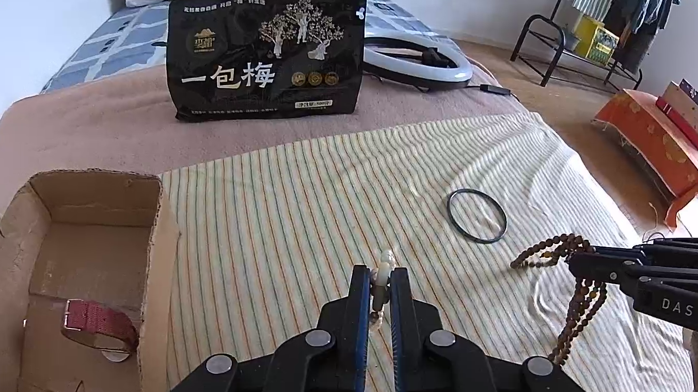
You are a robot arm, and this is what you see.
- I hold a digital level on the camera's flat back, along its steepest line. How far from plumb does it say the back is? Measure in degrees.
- 47°.
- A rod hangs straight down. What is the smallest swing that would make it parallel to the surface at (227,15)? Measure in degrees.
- 21°.
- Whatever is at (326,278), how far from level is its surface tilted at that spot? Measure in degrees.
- 0°.
